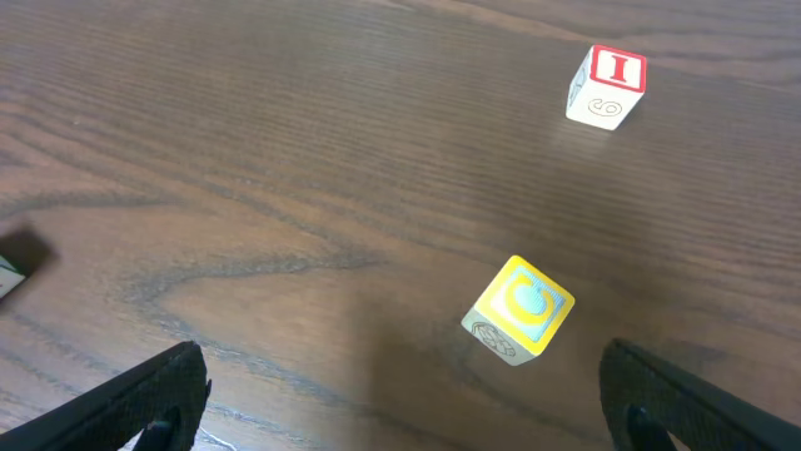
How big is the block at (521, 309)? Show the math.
Real size ~ 3.8 cm
Edge pixels: (492, 349), (546, 277)
Size in pixels = sqrt((546 - 492)**2 + (349 - 277)**2) = 90 px
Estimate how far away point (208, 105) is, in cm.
23.0
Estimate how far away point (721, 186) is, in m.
0.222
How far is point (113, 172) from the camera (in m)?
0.208
